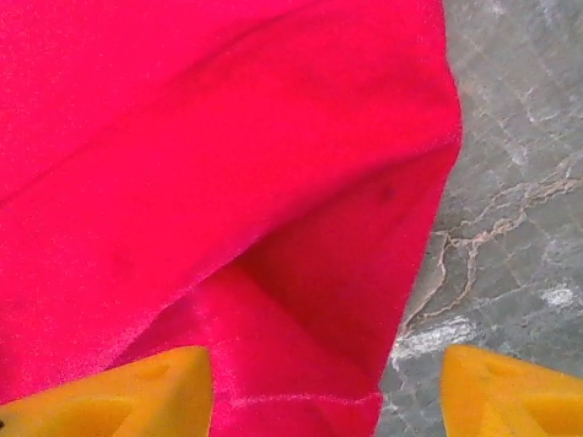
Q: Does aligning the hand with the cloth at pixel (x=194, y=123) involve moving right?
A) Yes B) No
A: B) No
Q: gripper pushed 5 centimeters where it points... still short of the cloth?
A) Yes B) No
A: A) Yes
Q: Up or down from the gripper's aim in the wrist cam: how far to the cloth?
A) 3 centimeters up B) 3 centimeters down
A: A) 3 centimeters up
